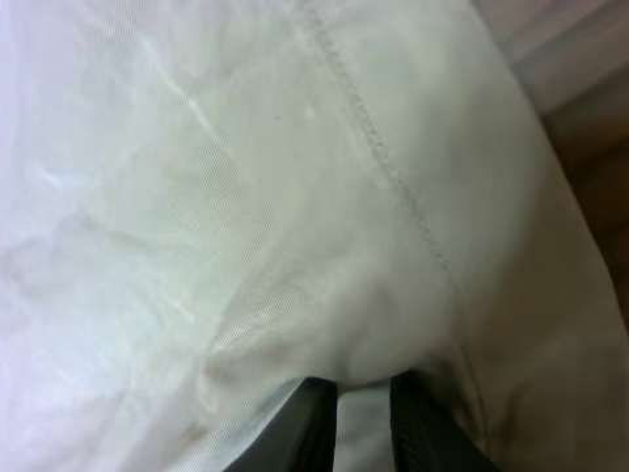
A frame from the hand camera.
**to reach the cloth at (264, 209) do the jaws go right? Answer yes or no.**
No

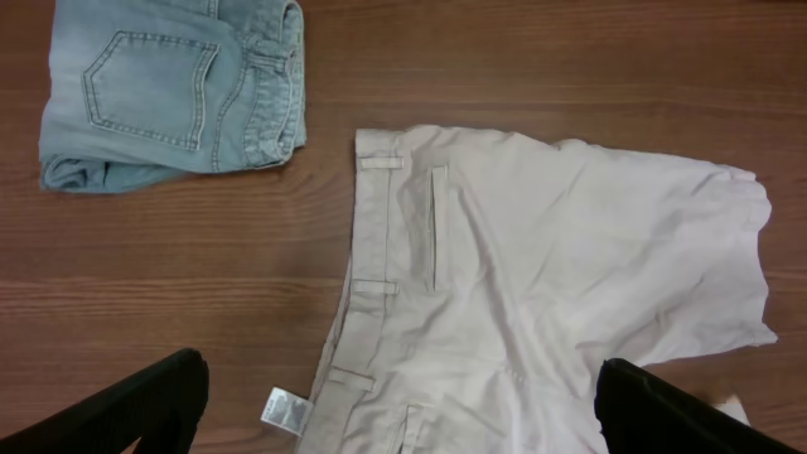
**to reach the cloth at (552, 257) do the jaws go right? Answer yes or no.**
Yes

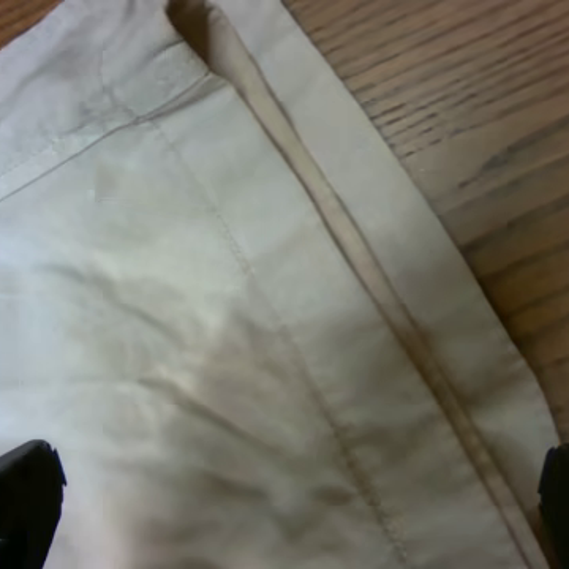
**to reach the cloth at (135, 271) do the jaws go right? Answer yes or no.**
No

